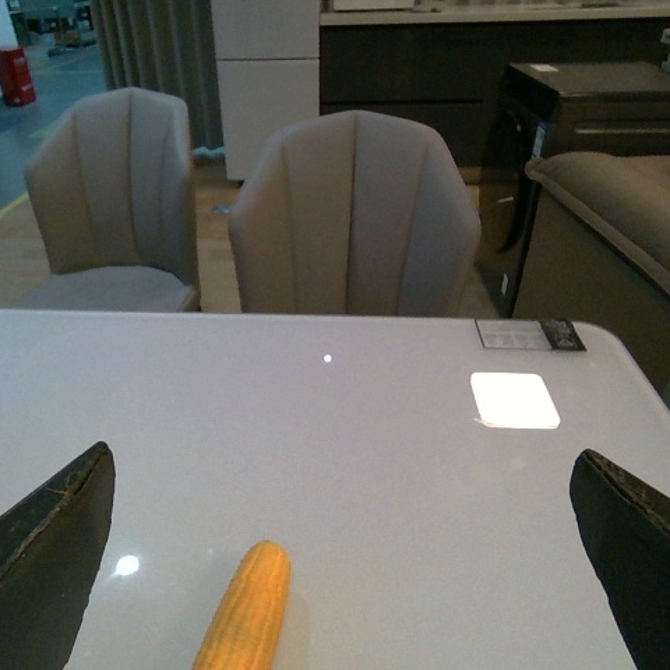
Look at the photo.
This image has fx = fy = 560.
Q: How much do the fingers need to go left or right to get in line with the corn, in cm? A rough figure will do. Return JSON. Positive means right.
A: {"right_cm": -4}
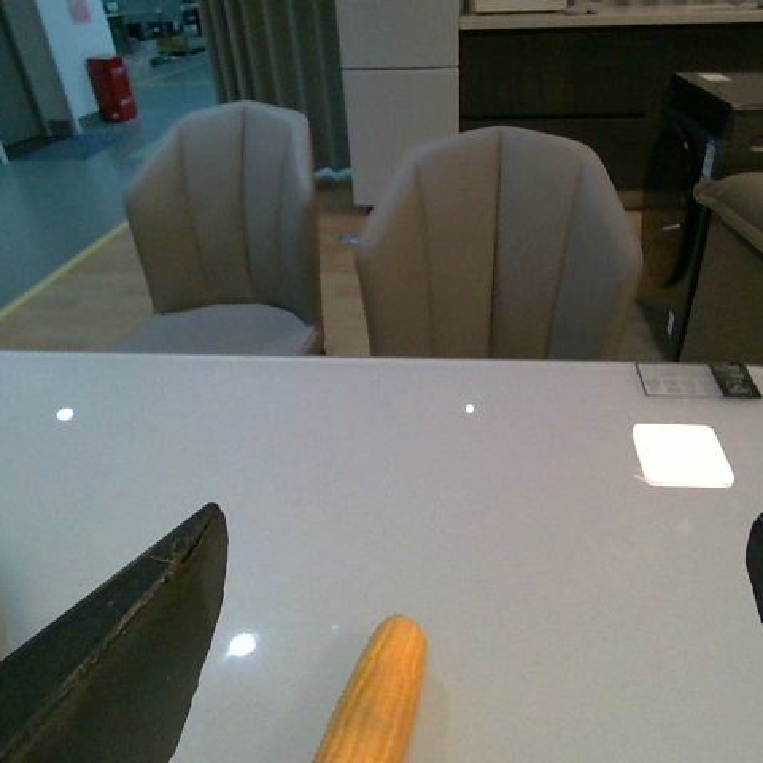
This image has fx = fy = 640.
Q: How much do the fingers need to go left or right to get in line with the corn, in cm? A rough figure will do. Return JSON. Use signs: + is right.
A: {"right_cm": -4}
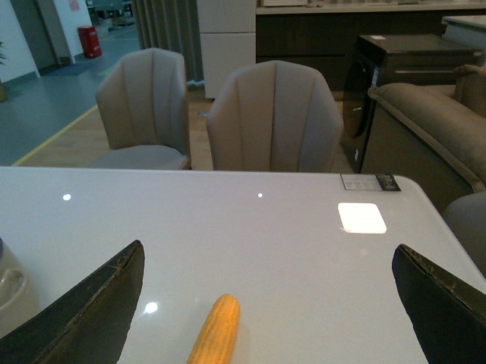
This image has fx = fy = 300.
Q: How much do the fingers need to go left or right to get in line with the corn, in cm? A rough figure will do. Return JSON. Count right as positive.
A: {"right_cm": -4}
